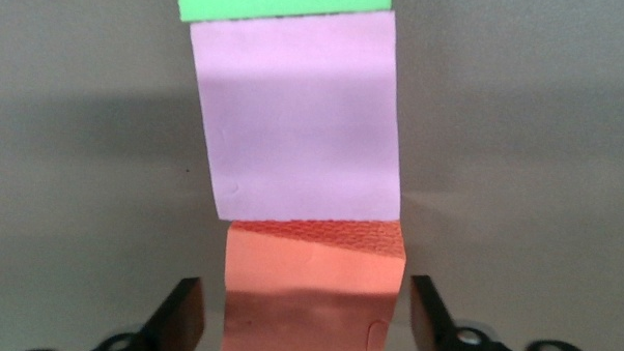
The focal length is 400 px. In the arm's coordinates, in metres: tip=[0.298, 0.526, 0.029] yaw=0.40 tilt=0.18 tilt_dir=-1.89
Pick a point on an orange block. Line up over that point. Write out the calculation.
Orange block: pixel (312, 286)
Spot straight below the gripper: (307, 286)
Offset right in the image ≈ 0.005 m
Offset up in the image ≈ 0.014 m
Image right, in the arm's axes = (cos(yaw), sin(yaw)) = (cos(0.40), sin(0.40)) = (0.921, 0.389)
Image up, in the arm's axes = (-sin(yaw), cos(yaw)) = (-0.389, 0.921)
Move = offset right × image right + offset up × image up = 0.005 × (0.921, 0.389) + 0.014 × (-0.389, 0.921) = (-0.001, 0.015) m
Target = tip + move = (0.298, 0.526) + (-0.001, 0.015) = (0.297, 0.541) m
Length of the move = √((-0.001)² + 0.015²) = 0.015 m
Lined up before moving (within 0.02 m)? 0.015 < 0.02, so yes
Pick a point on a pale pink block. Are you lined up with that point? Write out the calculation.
Pale pink block: pixel (298, 91)
Spot straight below the gripper: (307, 286)
Offset right in the image ≈ 0.004 m
Offset up in the image ≈ 0.083 m
Image right, in the arm's axes = (cos(yaw), sin(yaw)) = (cos(0.40), sin(0.40)) = (0.921, 0.389)
Image up, in the arm's axes = (-sin(yaw), cos(yaw)) = (-0.389, 0.921)
Move = offset right × image right + offset up × image up = 0.004 × (0.921, 0.389) + 0.083 × (-0.389, 0.921) = (-0.029, 0.078) m
Target = tip + move = (0.298, 0.526) + (-0.029, 0.078) = (0.269, 0.604) m
Length of the move = √((-0.029)² + 0.078²) = 0.083 m
Lined up (within 0.02 m)? 0.083 ≥ 0.02, so no
